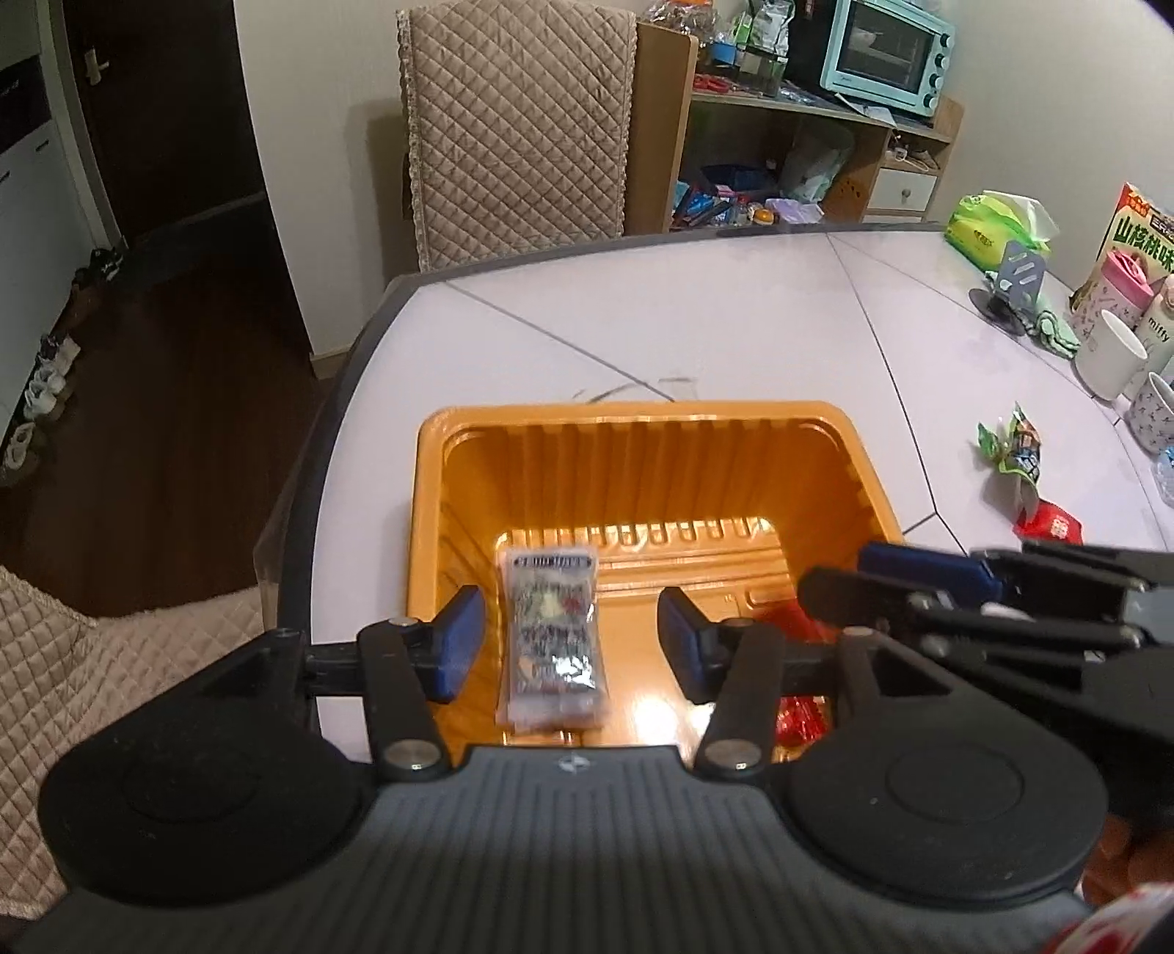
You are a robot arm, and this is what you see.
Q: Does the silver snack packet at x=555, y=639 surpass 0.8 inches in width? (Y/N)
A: Y
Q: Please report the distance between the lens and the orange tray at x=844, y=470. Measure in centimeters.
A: 25.0
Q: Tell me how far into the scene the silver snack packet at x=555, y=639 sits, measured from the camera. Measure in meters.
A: 0.227
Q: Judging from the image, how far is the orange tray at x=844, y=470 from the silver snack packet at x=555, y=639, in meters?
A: 0.162
